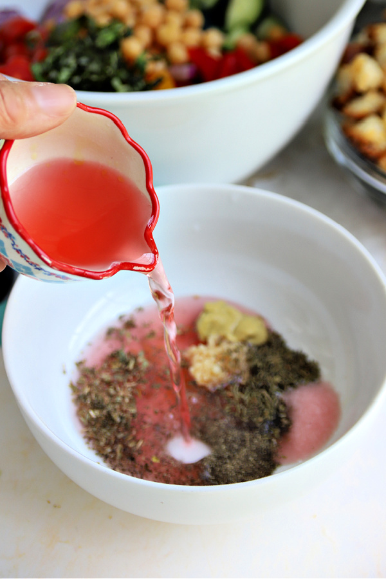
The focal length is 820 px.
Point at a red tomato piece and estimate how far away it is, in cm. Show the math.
Pixel: (284, 44)
Opposite edges: (271, 51), (300, 36)
Size in the image = sqrt((300 - 271)^2 + (51 - 36)^2) = 33 px
True size: about 1.9 cm
Depth = focal length * true size / size in the image = 820 * 1.9 / 33 = 47.2 cm
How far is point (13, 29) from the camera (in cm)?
49.1
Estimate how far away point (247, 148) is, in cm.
43.9
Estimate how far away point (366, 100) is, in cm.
47.1
